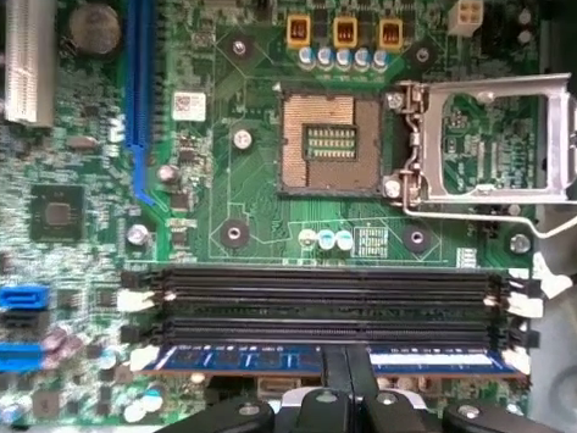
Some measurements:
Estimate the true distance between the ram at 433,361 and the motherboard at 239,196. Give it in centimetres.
9.9 cm
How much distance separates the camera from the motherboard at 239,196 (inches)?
7.8 in
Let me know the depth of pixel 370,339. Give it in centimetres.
18.9 cm
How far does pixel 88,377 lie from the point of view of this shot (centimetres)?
20.0 cm
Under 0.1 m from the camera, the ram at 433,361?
no
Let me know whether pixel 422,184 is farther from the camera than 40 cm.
no
